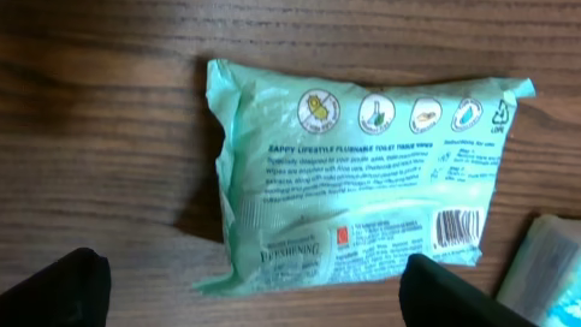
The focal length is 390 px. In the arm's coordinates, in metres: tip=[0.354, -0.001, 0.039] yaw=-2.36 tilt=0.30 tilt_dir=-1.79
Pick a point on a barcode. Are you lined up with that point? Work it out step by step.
Barcode: pixel (457, 224)
Spot straight below the gripper: (226, 217)
Error right in the picture ≈ 0.089 m
Error up in the picture ≈ -0.015 m
Picture right, in the arm's axes = (cos(yaw), sin(yaw)) = (cos(-2.36), sin(-2.36)) = (-0.710, -0.704)
Picture up, in the arm's axes = (-sin(yaw), cos(yaw)) = (0.704, -0.710)
Move = error right * picture right + error up * picture up = 0.089 * (-0.710, -0.704) + (-0.015) * (0.704, -0.710) = (-0.074, -0.052) m
Target = tip + move = (0.354, -0.001) + (-0.074, -0.052) = (0.280, -0.053) m
Length of the move = sqrt((-0.074)^2 + (-0.052)^2) = 0.090 m
Lined up (within 0.02 m)? 0.090 >= 0.02, so no
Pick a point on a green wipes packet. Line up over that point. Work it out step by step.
Green wipes packet: pixel (359, 167)
Spot straight below the gripper: (226, 217)
Error right in the picture ≈ 0.042 m
Error up in the picture ≈ 0.014 m
Picture right, in the arm's axes = (cos(yaw), sin(yaw)) = (cos(-2.36), sin(-2.36)) = (-0.710, -0.704)
Picture up, in the arm's axes = (-sin(yaw), cos(yaw)) = (0.704, -0.710)
Move = error right * picture right + error up * picture up = 0.042 * (-0.710, -0.704) + 0.014 * (0.704, -0.710) = (-0.020, -0.040) m
Target = tip + move = (0.354, -0.001) + (-0.020, -0.040) = (0.334, -0.041) m
Length of the move = sqrt((-0.020)^2 + (-0.040)^2) = 0.045 m
Lined up before moving (within 0.02 m)? 0.045 >= 0.02, so no
